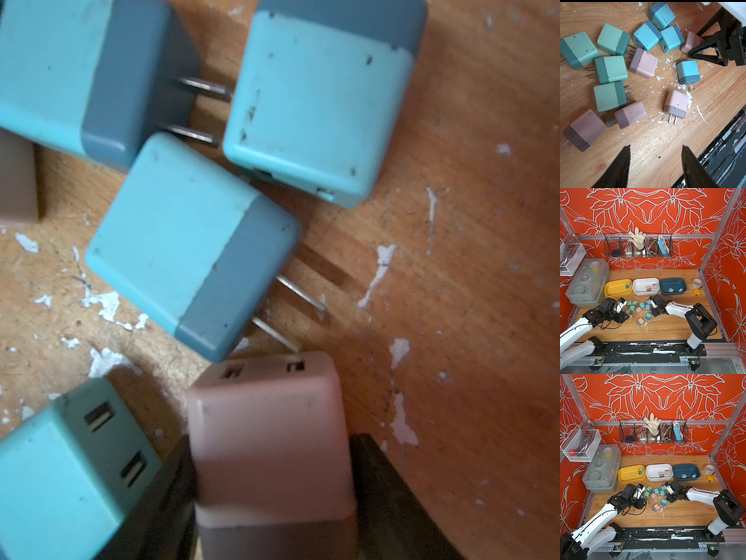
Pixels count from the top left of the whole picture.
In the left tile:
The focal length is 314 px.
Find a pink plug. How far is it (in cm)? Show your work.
Position in the image: (267, 413)
Opposite edges: (195, 468), (349, 454)
Span in pixels = √((349 − 195)² + (468 − 454)²) = 155 px
Physical span ≈ 3.9 cm
Depth = focal length × physical span / span in pixels = 314 × 3.9 / 155 = 7.9 cm
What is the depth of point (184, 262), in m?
0.079
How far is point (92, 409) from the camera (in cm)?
9.3
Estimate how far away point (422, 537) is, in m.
0.060
